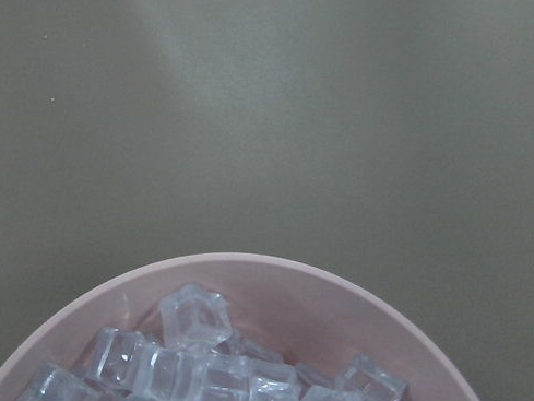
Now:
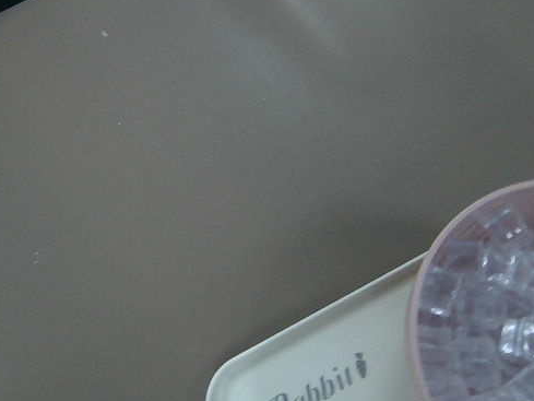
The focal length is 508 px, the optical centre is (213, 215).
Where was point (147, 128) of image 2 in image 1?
out of view
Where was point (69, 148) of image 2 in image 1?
out of view
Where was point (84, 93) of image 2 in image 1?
out of view
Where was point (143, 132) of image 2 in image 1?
out of view
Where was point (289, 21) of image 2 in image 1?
[114, 26]
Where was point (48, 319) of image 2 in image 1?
out of view
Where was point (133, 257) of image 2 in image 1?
out of view
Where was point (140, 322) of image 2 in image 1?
out of view
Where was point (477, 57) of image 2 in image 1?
[315, 112]
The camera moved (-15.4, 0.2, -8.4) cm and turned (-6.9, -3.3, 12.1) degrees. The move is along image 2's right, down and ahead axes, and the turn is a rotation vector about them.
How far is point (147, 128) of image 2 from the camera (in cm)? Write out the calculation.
Same point in image 1: out of view, so can't triangulate
Depth ≈ 42.1 cm
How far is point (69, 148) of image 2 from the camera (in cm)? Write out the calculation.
Same point in image 1: out of view, so can't triangulate
Depth ≈ 41.7 cm
